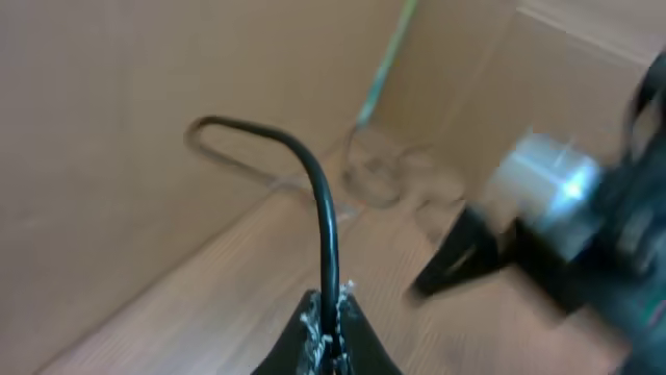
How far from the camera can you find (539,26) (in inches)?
27.86

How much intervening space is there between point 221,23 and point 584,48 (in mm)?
720

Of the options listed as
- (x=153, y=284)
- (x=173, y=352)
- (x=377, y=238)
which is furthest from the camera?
(x=377, y=238)

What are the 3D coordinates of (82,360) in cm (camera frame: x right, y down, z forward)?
(-31.4, 21.6, 41.9)

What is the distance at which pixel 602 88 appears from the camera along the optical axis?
0.699 meters

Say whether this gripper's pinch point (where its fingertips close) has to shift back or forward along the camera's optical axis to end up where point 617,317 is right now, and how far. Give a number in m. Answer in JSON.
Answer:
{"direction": "forward", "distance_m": 0.061}

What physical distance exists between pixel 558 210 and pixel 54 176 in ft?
1.223

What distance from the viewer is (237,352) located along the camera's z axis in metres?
0.475

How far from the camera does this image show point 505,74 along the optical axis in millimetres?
784

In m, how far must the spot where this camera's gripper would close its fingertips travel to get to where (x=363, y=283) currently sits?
0.543

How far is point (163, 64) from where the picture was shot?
0.327 m

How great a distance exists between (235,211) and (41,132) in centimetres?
37.1

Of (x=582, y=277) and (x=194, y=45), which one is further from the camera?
(x=194, y=45)

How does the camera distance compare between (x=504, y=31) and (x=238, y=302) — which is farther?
(x=504, y=31)

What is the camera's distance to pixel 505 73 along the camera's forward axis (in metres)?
0.783

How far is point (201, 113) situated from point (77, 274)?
229 mm

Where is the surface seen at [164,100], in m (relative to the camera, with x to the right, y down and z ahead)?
(-0.178, -0.092, 0.354)

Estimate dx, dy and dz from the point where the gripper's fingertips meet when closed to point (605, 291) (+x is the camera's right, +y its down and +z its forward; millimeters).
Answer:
(133, 17, 68)

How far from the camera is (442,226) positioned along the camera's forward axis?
0.797m

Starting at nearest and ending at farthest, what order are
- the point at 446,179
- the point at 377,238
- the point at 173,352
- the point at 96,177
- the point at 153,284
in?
the point at 96,177, the point at 173,352, the point at 153,284, the point at 377,238, the point at 446,179

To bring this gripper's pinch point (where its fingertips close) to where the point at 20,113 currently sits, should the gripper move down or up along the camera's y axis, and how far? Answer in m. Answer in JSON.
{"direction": "up", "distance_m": 0.089}

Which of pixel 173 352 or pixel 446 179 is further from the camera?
pixel 446 179

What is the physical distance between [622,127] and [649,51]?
0.150 meters

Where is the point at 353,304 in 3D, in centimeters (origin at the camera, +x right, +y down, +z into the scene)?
(0.5, 2.9, 8.3)

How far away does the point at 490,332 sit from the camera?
61.5 centimetres

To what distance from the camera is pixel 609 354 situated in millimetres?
654

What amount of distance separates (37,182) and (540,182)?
1.207 feet
